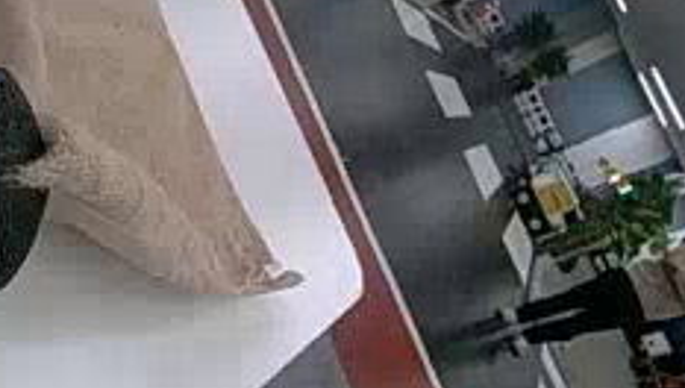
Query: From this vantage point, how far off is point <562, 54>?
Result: ~1442.7 cm
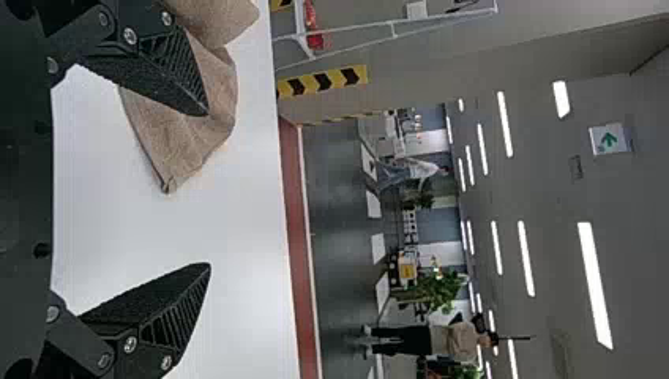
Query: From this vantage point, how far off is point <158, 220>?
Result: ~32.7 cm
